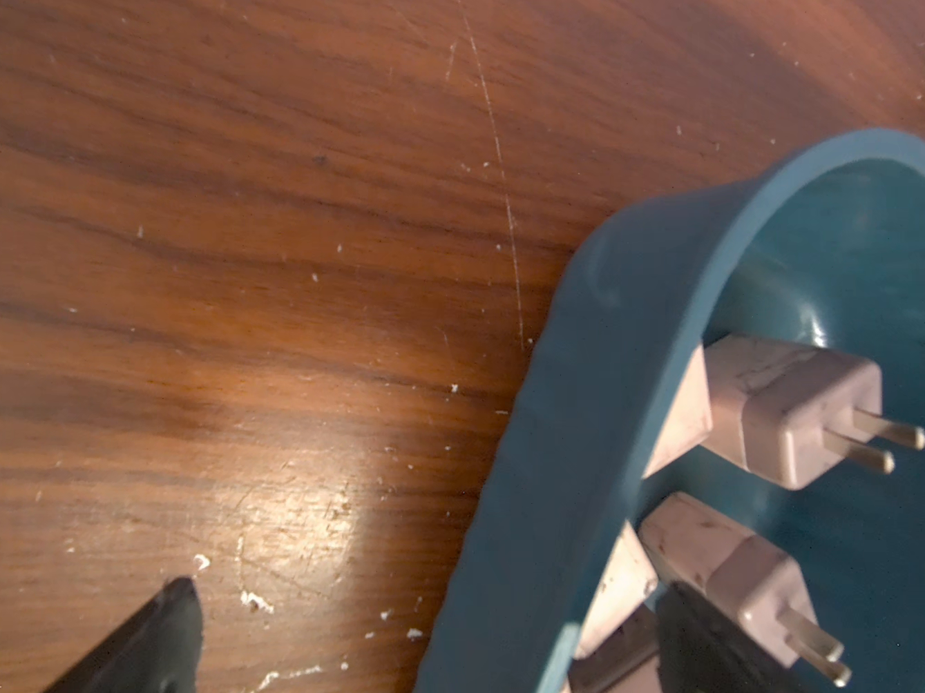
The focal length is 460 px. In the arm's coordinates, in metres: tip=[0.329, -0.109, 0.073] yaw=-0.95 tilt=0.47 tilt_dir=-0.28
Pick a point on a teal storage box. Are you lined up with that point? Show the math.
Teal storage box: at (857, 252)
Spot straight below the gripper: (360, 450)
Error right in the picture ≈ 0.149 m
Error up in the picture ≈ 0.055 m
Picture right, in the arm's axes = (cos(yaw), sin(yaw)) = (cos(-0.95), sin(-0.95)) = (0.582, -0.813)
Picture up, in the arm's axes = (-sin(yaw), cos(yaw)) = (0.813, 0.582)
Move = error right × picture right + error up × picture up = 0.149 × (0.582, -0.813) + 0.055 × (0.813, 0.582) = (0.131, -0.089) m
Target = tip + move = (0.329, -0.109) + (0.131, -0.089) = (0.460, -0.198) m
Length of the move = √(0.131² + (-0.089)²) = 0.158 m
Lined up (within 0.02 m)? 0.158 ≥ 0.02, so no
